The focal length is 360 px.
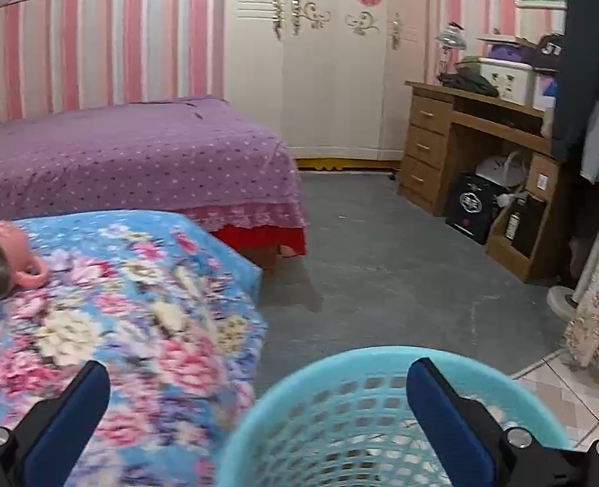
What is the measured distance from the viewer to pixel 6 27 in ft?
5.88

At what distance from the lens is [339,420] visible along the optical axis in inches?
11.03

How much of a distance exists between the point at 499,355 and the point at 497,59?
1.65m

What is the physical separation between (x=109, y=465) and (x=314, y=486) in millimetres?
228

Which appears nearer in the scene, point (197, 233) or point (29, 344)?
point (29, 344)

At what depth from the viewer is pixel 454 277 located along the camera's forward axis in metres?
1.41

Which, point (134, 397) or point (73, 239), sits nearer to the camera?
point (134, 397)

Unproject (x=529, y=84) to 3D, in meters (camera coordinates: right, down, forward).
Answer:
(1.245, -0.837, 1.512)

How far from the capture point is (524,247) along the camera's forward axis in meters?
1.44

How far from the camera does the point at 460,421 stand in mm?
78

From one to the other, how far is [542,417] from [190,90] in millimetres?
2978

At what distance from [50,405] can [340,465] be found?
0.31 metres

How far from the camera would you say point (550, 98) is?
4.650 feet

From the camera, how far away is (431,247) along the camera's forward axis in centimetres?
164.5

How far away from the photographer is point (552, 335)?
107.5 centimetres

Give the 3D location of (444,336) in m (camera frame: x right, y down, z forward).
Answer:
(0.470, 0.290, 1.068)

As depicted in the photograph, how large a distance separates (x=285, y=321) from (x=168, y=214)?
2.230 feet

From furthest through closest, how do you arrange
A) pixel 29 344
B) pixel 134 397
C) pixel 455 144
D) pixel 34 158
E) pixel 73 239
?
pixel 455 144 > pixel 34 158 > pixel 73 239 > pixel 29 344 > pixel 134 397

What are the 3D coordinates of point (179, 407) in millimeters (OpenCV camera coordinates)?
(-76, 108, 211)

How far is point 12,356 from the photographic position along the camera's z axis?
0.704 feet

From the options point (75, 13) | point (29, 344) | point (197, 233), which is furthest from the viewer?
point (75, 13)

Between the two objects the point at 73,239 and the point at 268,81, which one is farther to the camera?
the point at 268,81

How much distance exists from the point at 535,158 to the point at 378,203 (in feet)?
3.28
